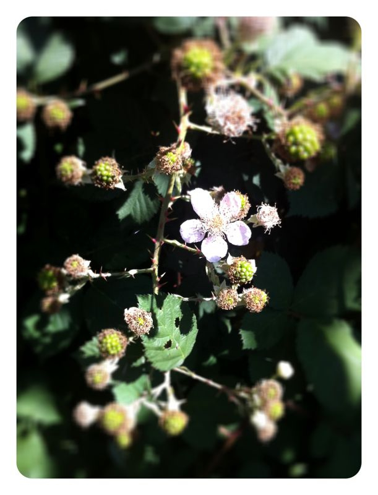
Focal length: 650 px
[INFO] true width of the green unripe blackberry @ (197, 64): 1.9 cm.
[INFO] longest extent of the pale pink petal @ (201, 202): 1.3 cm.
[INFO] the pale pink petal @ (201, 202) grasp width: 0.9 cm.
[INFO] the thorny stem @ (169, 189) observed depth: 26.0 cm.
[INFO] the pale pink petal @ (201, 202) range from camera: 26.5 cm.
